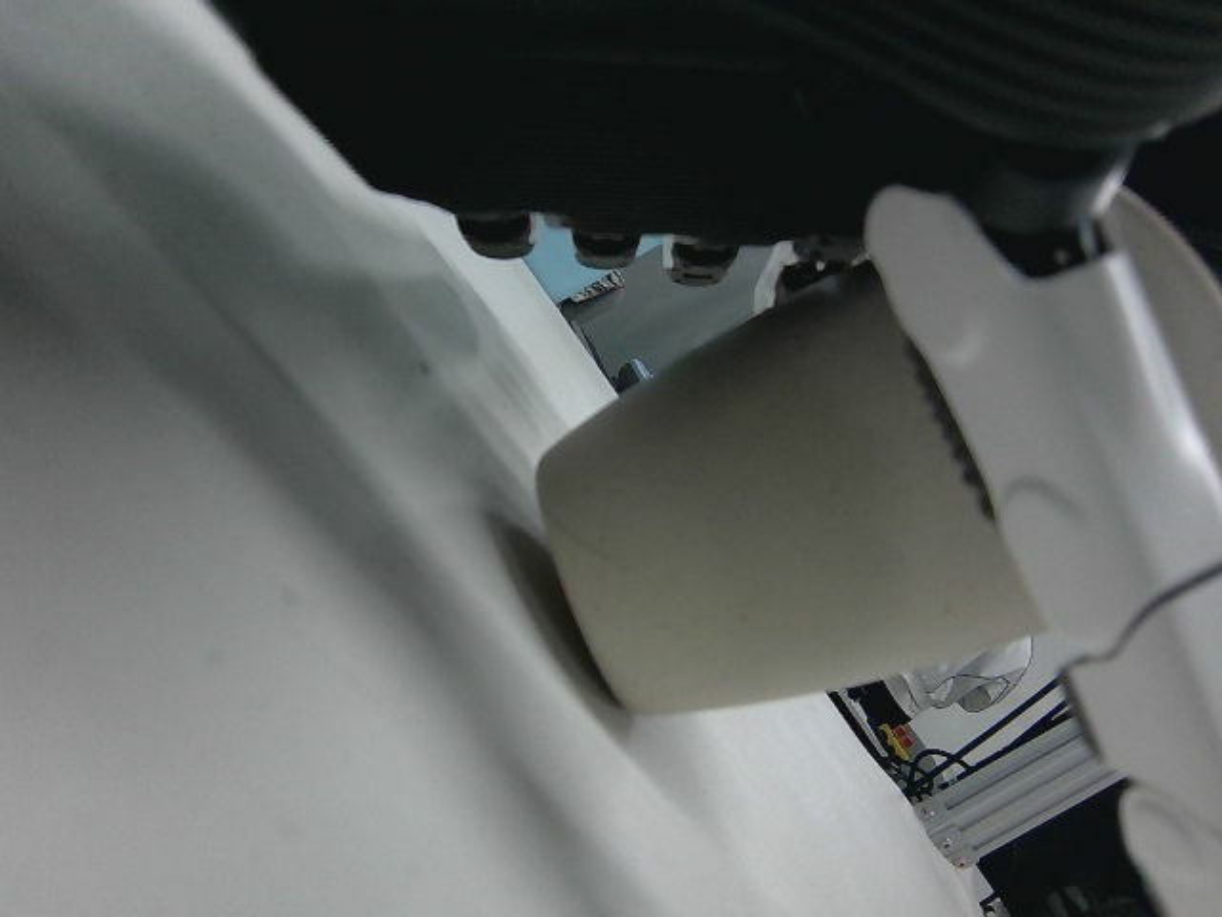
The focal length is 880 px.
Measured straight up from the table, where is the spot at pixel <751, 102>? 6.5 centimeters
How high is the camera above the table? 4.7 centimeters
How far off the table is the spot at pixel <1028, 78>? 7.7 centimeters
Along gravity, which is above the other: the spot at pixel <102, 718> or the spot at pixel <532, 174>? the spot at pixel <532, 174>
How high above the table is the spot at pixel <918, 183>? 7.2 centimeters
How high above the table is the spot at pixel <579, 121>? 5.0 centimeters
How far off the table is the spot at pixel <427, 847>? 0.0 centimeters
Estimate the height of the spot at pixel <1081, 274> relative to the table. 7.7 centimeters
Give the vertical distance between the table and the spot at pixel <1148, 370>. 7.8 centimeters
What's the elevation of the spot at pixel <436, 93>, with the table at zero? 4.0 centimeters
